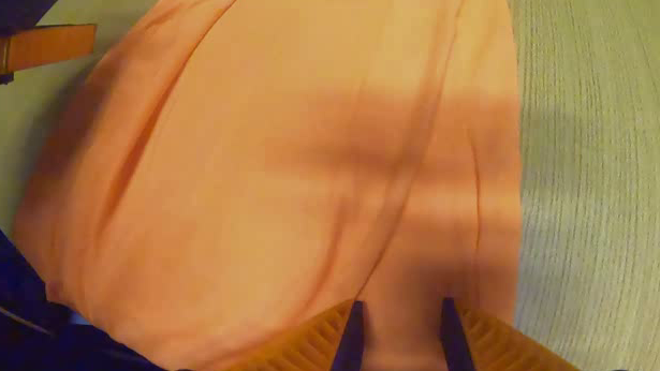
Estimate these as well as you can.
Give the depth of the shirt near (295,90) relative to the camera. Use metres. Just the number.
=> 0.185
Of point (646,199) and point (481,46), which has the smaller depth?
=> point (646,199)
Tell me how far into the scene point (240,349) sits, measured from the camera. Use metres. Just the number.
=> 0.147
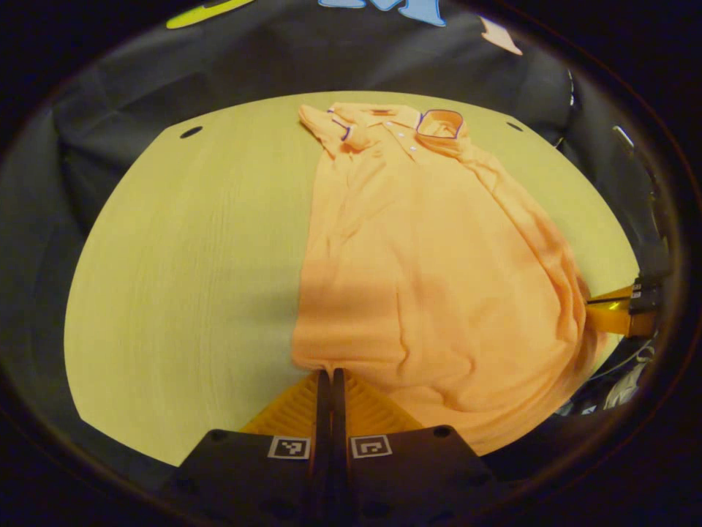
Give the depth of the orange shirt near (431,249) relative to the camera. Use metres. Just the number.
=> 0.194
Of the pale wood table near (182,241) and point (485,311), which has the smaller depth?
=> point (485,311)
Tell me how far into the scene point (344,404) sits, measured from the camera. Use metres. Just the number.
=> 0.095
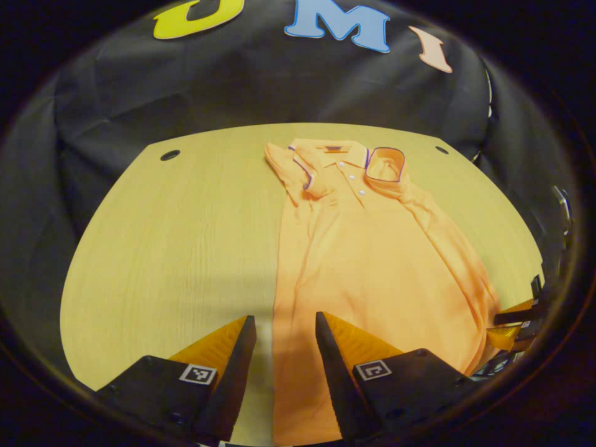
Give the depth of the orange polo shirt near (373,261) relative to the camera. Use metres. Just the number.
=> 0.215
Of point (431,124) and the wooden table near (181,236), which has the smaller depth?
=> wooden table near (181,236)
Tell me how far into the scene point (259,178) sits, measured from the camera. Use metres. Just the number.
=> 0.328
